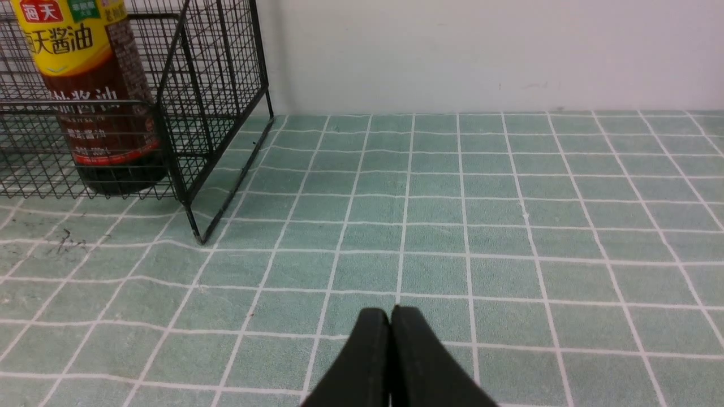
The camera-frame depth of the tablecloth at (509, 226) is 16.0 inches.
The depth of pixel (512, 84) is 22.2 inches.
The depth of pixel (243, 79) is 20.6 inches.
